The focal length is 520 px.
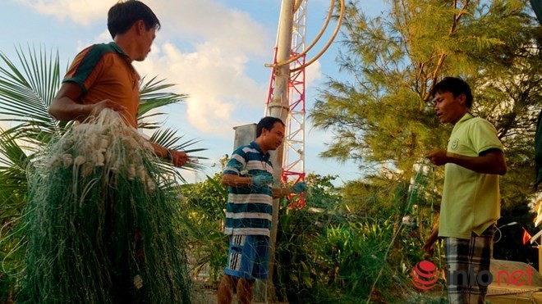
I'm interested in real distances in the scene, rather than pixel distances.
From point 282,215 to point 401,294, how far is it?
3.76ft

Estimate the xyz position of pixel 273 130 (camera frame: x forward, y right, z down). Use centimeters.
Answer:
(312, 1, -13)

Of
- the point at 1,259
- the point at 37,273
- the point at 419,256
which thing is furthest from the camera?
the point at 419,256

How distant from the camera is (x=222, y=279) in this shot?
9.63ft

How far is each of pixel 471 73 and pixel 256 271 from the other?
16.9 ft

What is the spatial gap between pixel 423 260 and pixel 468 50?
125 inches

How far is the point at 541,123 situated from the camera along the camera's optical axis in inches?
78.2

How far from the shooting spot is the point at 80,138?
154cm

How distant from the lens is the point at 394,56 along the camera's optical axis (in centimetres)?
773

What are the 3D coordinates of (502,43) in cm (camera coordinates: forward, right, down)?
(655, 290, -137)

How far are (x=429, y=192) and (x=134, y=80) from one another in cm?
213

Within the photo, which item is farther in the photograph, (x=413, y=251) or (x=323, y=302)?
(x=413, y=251)

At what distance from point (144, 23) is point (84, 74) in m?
0.33

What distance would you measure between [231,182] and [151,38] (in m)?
1.06

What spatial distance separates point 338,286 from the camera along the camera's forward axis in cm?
430

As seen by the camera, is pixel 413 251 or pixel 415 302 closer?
pixel 415 302

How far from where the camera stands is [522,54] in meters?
7.19

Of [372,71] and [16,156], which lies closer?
[16,156]

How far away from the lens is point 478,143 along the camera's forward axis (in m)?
2.25

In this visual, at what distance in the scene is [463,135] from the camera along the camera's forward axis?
2348 millimetres

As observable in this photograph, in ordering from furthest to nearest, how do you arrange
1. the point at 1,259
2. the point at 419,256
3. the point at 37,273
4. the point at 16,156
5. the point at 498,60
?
the point at 498,60
the point at 419,256
the point at 16,156
the point at 1,259
the point at 37,273

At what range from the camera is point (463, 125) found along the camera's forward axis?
7.81ft

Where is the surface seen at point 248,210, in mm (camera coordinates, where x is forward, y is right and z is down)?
(2912, -126, 329)
